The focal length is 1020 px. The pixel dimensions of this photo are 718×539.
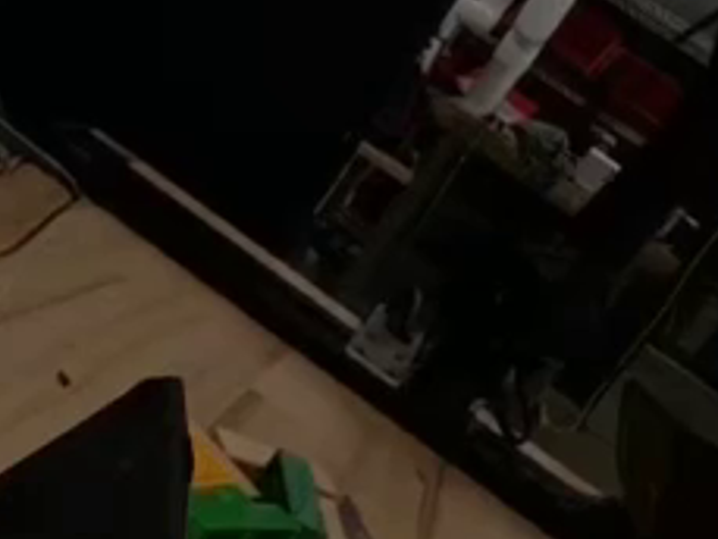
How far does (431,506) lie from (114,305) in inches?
10.07

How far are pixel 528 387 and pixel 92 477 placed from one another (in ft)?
2.457

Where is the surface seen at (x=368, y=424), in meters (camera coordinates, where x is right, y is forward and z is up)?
(0.006, 0.771, -0.117)

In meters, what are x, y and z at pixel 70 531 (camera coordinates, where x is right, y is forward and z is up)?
(-0.020, 0.071, -0.018)

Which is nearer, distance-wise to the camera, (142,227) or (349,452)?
(349,452)

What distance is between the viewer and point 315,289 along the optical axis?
38.33 inches

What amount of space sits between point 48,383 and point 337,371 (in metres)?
0.326

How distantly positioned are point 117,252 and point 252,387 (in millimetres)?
162

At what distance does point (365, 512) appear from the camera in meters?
0.634

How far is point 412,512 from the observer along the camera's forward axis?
2.232 feet

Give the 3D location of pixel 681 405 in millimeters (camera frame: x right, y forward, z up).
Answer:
(30, 97, -13)

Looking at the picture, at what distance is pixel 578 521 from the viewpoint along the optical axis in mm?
816

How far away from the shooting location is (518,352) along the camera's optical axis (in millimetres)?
761

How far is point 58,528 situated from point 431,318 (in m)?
0.719

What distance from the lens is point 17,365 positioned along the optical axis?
52.8 cm

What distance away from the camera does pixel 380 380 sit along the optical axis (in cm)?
82.4

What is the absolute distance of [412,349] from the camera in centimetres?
90.1

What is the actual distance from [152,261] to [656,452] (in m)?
0.721

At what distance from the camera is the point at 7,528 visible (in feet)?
0.232
